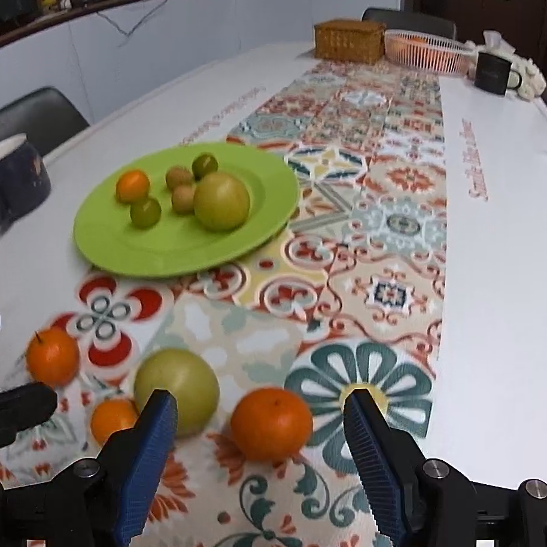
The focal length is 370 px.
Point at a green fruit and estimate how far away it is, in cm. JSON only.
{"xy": [173, 370], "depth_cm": 18.3}
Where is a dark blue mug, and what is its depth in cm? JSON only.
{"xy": [14, 176], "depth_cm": 34.5}
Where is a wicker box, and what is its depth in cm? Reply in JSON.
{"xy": [339, 40], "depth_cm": 73.1}
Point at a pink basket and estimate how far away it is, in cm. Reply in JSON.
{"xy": [409, 49], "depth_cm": 69.7}
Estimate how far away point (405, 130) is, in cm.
46.2
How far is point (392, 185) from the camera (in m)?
0.36
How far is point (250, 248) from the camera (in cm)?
27.5
